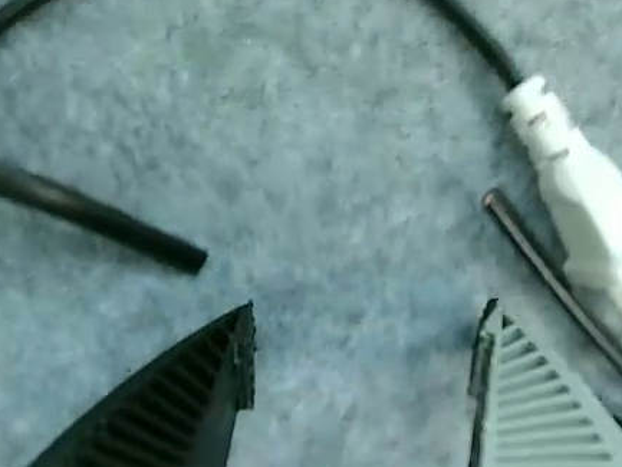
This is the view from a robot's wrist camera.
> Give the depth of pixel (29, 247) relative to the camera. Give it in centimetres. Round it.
Roughly 11 centimetres from the viewpoint.
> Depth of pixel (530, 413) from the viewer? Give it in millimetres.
The camera is 95 millimetres from pixel (530, 413).
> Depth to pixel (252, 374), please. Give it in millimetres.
Roughly 116 millimetres from the viewpoint.
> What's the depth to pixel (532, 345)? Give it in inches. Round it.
4 inches.
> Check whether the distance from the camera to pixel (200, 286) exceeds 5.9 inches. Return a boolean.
False
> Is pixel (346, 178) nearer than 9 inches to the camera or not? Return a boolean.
True
